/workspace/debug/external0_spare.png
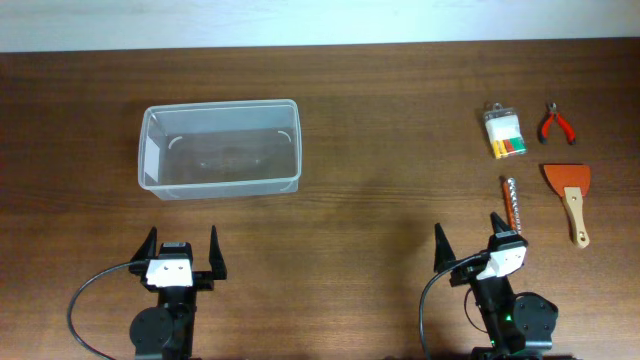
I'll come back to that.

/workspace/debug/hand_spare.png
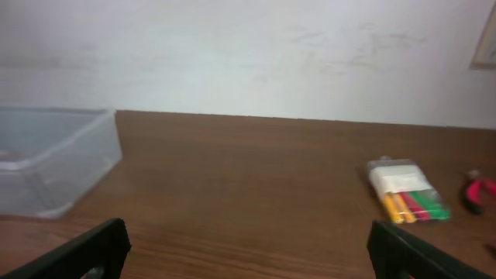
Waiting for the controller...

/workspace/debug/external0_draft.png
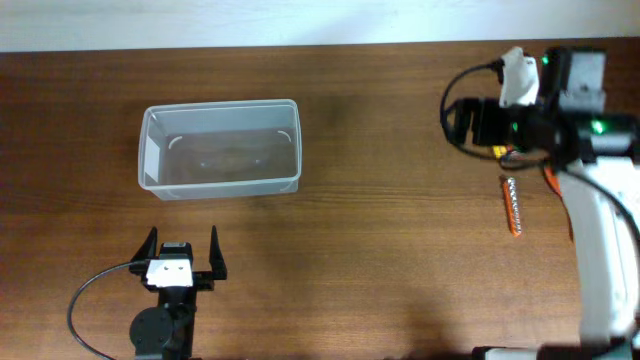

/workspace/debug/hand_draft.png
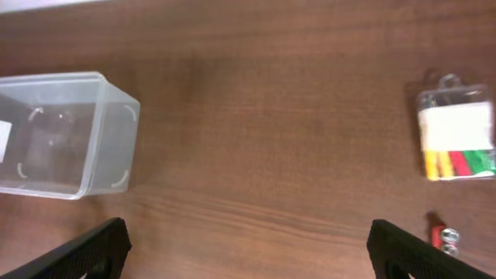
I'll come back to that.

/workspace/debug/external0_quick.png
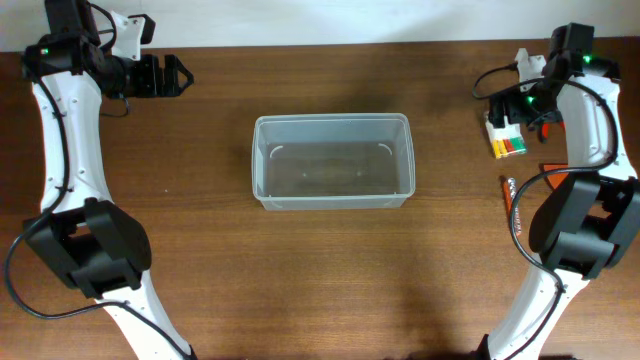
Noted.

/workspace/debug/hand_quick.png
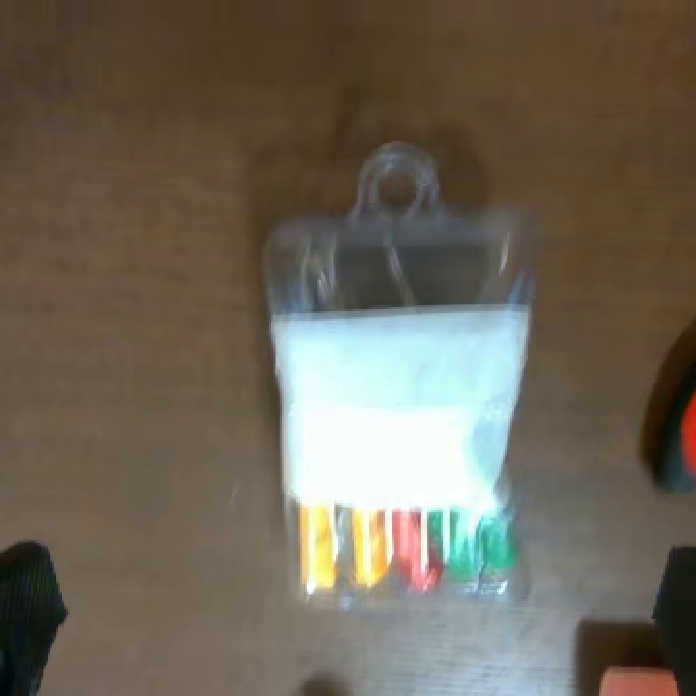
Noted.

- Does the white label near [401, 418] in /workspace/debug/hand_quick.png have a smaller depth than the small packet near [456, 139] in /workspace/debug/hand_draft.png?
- yes
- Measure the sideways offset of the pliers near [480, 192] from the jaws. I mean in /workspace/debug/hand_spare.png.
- 339 mm right
